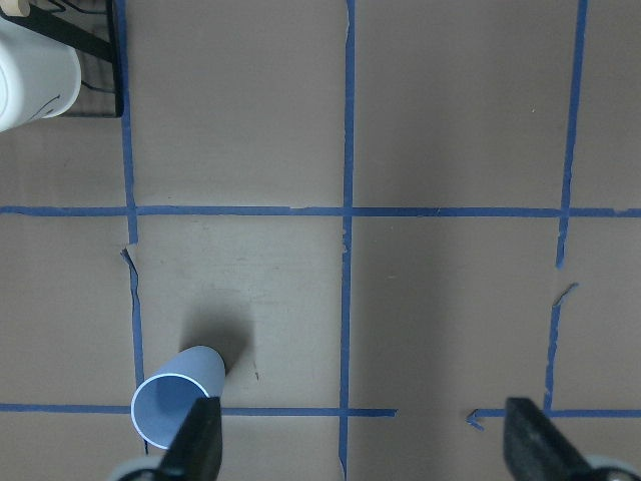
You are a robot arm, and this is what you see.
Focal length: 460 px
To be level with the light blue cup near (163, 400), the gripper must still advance 32.3 cm.
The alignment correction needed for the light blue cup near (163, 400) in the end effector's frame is 18.6 cm to the left and 15.0 cm down.
